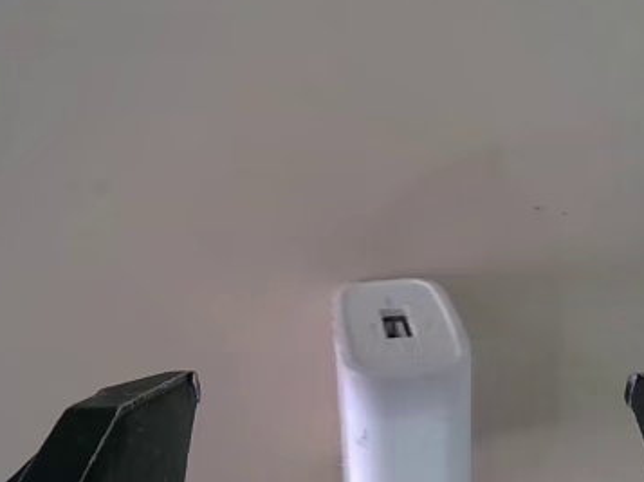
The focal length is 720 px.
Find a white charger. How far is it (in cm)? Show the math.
Location: (399, 336)
Edges: (342, 432), (470, 424)
Size in pixels = √((470 − 342)² + (432 − 424)²) = 128 px
Actual size ≈ 2.1 cm
Distance from the camera = focal length × actual size / size in pixels = 720 × 2.1 / 128 = 11.8 cm
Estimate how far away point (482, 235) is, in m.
0.145
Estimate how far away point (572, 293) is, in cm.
15.1
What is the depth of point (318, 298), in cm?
15.0
